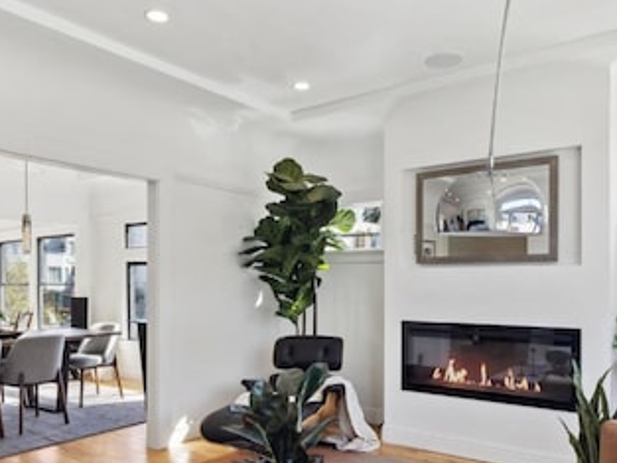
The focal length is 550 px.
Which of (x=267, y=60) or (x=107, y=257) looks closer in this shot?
(x=267, y=60)

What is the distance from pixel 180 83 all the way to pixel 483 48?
210 centimetres

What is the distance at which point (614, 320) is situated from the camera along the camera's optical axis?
12.4 feet

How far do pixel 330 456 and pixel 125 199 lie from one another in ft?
15.6

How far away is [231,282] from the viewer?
503 centimetres

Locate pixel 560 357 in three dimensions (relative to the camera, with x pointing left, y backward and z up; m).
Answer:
(-1.73, -3.76, -0.88)

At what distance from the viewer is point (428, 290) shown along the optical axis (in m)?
4.32

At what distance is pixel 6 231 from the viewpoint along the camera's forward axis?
8.43 metres

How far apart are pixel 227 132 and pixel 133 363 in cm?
367

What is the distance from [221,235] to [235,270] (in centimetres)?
36

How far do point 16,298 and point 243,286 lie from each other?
5089mm

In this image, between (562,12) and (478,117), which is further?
(478,117)

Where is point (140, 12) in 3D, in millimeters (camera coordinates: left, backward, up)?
(939, -3185, 1207)

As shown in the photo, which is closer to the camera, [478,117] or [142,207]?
[478,117]

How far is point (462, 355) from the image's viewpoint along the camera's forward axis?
4.18 meters

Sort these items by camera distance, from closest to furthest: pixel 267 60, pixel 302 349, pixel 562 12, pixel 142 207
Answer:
pixel 562 12
pixel 267 60
pixel 302 349
pixel 142 207

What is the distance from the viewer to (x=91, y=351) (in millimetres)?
6034

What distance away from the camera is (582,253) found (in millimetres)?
3705

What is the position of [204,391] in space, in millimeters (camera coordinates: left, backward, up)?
(905, -4653, -1386)

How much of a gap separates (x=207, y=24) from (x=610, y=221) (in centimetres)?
280

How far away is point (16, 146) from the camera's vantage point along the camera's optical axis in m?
3.49

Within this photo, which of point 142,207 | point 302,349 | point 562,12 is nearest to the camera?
point 562,12

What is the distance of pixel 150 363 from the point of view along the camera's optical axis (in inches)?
172
